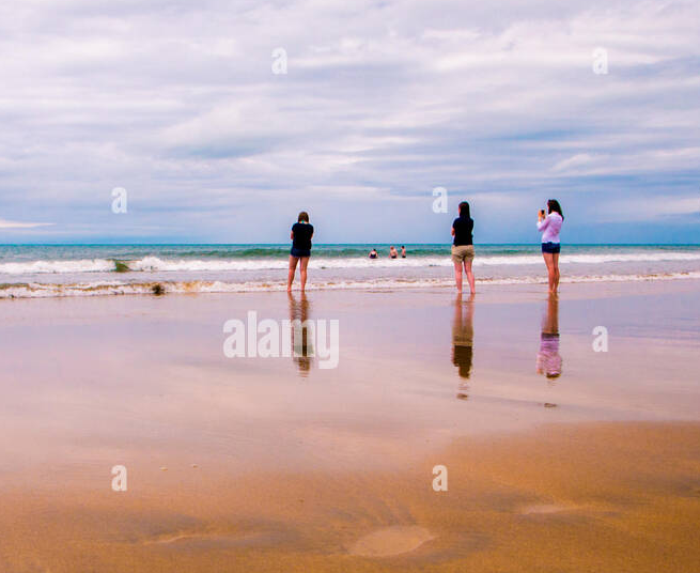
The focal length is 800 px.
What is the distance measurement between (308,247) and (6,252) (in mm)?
60654

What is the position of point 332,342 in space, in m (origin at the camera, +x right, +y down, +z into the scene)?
(-0.25, 0.79, 11.00)

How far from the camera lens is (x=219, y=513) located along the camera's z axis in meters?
3.78

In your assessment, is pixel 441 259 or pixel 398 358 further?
pixel 441 259

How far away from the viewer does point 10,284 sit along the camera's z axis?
77.0ft

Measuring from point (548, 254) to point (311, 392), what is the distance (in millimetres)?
13875

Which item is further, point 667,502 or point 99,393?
point 99,393

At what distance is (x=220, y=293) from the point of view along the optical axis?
23.4 m

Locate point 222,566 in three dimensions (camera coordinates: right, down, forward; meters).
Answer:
(-0.52, 1.14, 3.13)

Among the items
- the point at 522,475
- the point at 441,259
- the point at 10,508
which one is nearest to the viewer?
the point at 10,508

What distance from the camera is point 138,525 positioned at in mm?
3588

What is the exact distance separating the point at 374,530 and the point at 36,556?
1.50 meters

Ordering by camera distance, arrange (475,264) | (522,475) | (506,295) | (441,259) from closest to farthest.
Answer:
(522,475), (506,295), (475,264), (441,259)

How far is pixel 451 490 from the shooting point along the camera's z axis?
13.8ft

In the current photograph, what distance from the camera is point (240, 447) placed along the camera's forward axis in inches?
198

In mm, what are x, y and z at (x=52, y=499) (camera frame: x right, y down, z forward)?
(-1538, 1097, 3912)

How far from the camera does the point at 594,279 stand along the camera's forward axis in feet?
98.3

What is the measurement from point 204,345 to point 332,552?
7.53 metres

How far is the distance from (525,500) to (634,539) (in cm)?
64

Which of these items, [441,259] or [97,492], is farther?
[441,259]

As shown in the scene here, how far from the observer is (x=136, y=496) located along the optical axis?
4.01m

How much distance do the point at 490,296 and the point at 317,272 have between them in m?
18.9

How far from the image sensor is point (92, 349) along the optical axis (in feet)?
33.3
